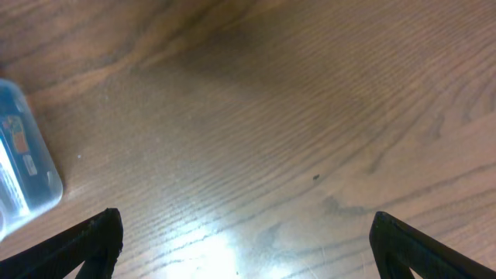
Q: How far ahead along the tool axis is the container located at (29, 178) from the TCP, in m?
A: 0.084 meters
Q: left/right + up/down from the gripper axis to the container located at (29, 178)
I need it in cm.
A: left by 16.2 centimeters; down by 3.3 centimeters
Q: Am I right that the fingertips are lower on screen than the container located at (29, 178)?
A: yes
